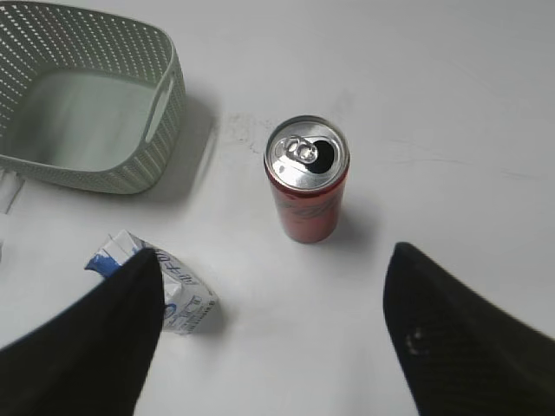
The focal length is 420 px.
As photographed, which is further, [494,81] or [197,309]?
[494,81]

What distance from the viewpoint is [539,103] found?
0.425m

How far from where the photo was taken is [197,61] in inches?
18.49

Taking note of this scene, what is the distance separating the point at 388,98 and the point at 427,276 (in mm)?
368

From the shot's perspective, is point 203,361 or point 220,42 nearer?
point 203,361

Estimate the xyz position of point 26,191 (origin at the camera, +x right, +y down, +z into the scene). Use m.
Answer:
(-0.254, 0.000, 0.431)

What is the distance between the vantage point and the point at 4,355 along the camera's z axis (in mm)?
70

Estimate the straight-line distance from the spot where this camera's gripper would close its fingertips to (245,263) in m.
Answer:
0.274

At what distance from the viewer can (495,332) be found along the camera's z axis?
0.077 metres

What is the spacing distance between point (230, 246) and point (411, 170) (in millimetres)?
188

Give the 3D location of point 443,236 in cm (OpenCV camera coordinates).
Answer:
(14.9, 4.0, 38.7)

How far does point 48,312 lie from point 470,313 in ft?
1.314

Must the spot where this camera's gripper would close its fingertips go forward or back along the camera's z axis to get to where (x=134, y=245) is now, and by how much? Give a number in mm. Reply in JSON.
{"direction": "forward", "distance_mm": 177}

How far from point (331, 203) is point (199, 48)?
276 millimetres

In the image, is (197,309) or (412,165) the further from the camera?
(412,165)

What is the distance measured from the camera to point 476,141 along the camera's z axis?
41.6cm

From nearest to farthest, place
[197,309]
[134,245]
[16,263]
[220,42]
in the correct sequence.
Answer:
[134,245] → [197,309] → [16,263] → [220,42]

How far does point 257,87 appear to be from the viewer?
1.486 feet

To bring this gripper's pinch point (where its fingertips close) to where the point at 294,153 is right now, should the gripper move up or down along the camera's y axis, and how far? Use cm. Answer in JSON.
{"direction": "up", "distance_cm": 5.0}

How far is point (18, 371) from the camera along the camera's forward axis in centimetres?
6.5

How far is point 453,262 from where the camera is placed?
37.9 cm

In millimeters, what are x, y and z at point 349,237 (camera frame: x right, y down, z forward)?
(65, 42, 392)

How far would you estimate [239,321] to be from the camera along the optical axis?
1.225 ft

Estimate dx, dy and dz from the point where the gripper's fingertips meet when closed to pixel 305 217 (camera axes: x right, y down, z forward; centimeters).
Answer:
(2.0, -0.7, 18.9)

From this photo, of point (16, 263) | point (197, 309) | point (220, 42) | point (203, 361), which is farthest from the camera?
point (220, 42)

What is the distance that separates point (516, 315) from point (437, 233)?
0.298ft

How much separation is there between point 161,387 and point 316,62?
34.8 centimetres
